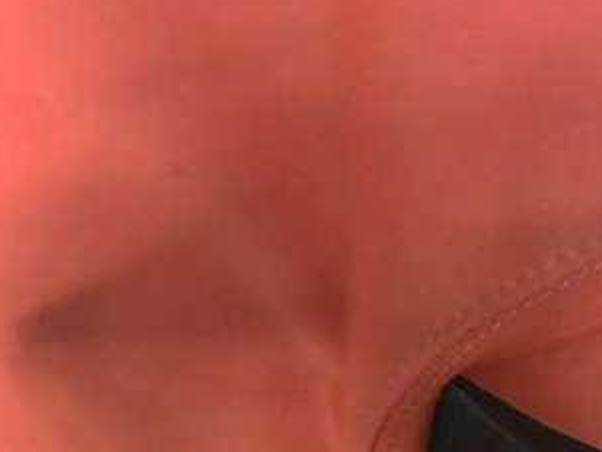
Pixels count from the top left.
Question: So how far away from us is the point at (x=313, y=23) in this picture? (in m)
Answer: 0.127 meters.

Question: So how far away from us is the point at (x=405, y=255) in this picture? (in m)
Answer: 0.132 meters.

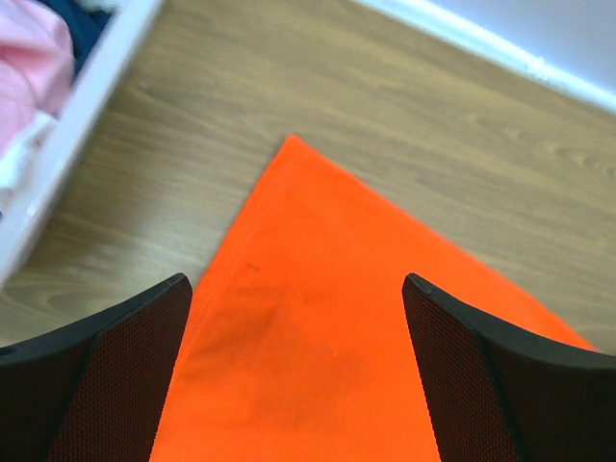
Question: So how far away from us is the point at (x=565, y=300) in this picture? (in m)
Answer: 0.355 meters.

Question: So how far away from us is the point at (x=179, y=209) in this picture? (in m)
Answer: 0.283 meters.

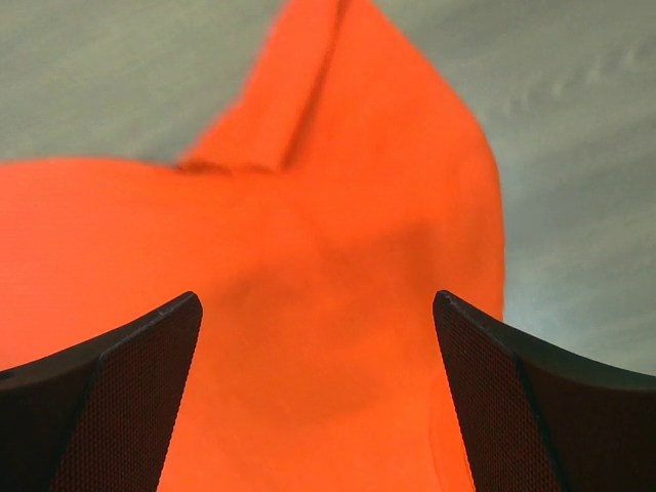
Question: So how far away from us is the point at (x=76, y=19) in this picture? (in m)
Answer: 0.292 meters.

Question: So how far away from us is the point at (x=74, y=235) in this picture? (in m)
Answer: 0.302 meters.

